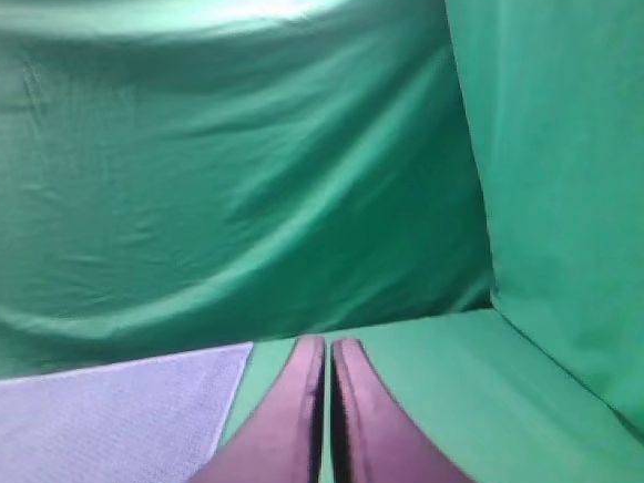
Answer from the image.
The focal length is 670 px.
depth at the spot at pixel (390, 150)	27.8 inches
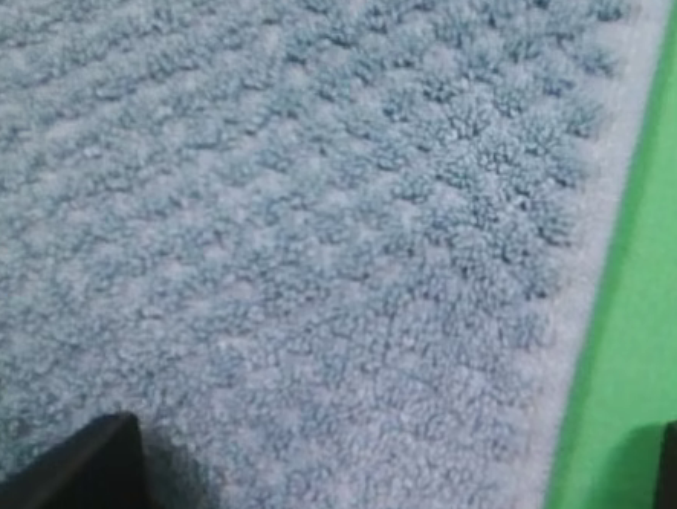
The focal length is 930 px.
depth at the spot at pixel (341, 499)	4.9 inches
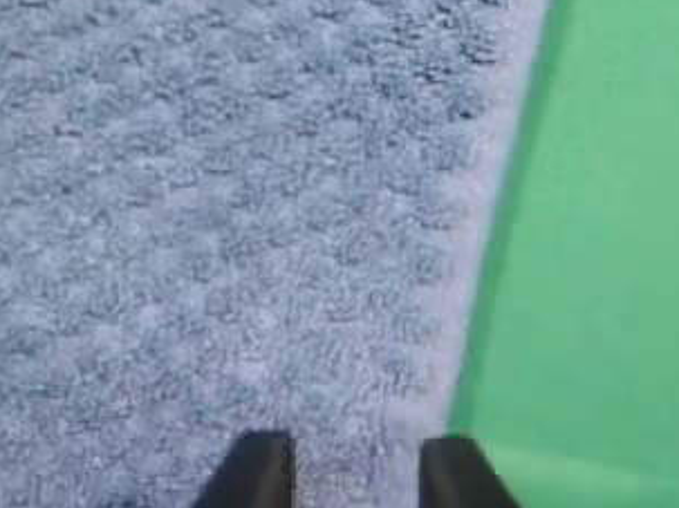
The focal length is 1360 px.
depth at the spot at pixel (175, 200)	7.0 inches
